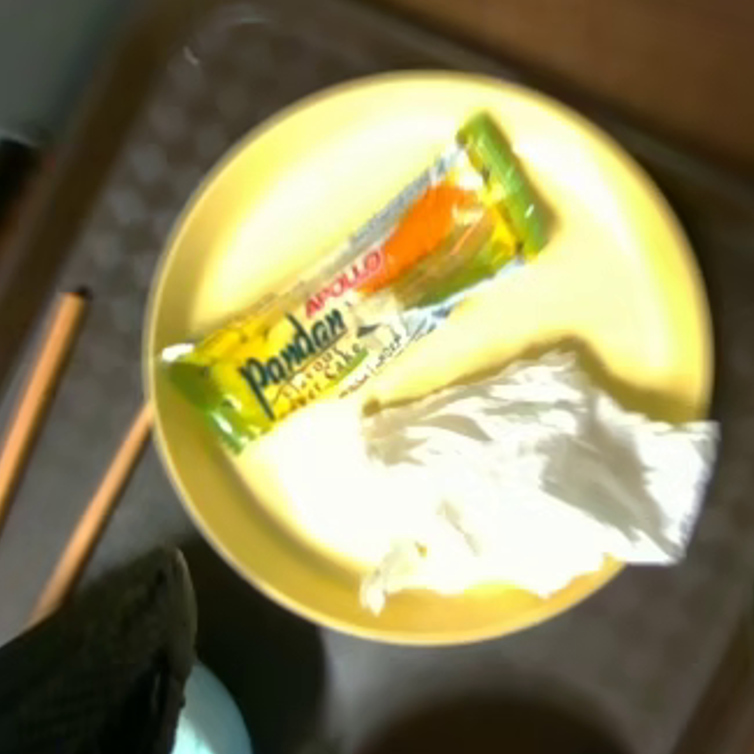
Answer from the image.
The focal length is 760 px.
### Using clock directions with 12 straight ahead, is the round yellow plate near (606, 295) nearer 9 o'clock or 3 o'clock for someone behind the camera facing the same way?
3 o'clock

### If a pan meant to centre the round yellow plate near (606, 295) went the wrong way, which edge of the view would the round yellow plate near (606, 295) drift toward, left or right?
Right

